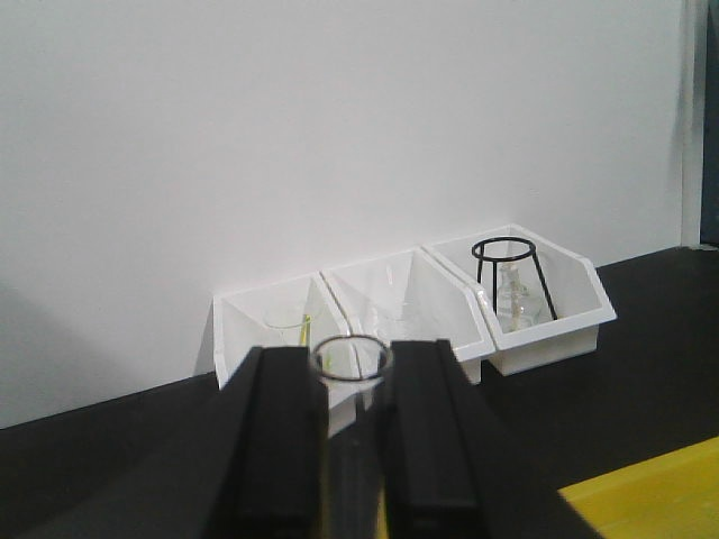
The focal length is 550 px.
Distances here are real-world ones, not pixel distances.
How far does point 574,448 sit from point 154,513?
0.576 m

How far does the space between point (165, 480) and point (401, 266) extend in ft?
2.500

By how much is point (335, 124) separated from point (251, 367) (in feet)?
2.196

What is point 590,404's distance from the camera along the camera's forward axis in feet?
2.006

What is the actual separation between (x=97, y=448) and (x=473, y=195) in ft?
2.002

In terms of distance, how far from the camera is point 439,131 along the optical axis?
0.792 metres

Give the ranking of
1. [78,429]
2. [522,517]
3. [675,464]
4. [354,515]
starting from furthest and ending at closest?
[78,429] > [675,464] > [354,515] > [522,517]

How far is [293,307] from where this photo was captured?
2.610 ft

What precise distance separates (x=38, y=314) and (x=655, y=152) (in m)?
0.938

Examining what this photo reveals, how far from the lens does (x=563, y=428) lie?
0.585 metres

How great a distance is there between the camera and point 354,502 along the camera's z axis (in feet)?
0.334

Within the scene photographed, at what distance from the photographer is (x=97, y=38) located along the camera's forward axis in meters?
0.652

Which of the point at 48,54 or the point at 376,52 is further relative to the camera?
the point at 376,52

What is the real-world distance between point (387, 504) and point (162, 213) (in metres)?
0.692

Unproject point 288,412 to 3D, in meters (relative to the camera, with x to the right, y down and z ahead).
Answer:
(-0.010, 0.029, 0.096)

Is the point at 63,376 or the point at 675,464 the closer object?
the point at 675,464

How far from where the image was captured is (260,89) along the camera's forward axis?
0.713m

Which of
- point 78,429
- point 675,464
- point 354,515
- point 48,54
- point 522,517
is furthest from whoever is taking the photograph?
point 78,429

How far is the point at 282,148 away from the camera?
74.3cm

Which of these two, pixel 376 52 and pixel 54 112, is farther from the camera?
pixel 376 52

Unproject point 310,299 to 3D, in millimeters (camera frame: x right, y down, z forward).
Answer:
(-52, 76, 776)

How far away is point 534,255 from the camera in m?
0.733

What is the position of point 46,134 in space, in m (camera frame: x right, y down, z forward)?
(-0.360, -0.133, 0.669)
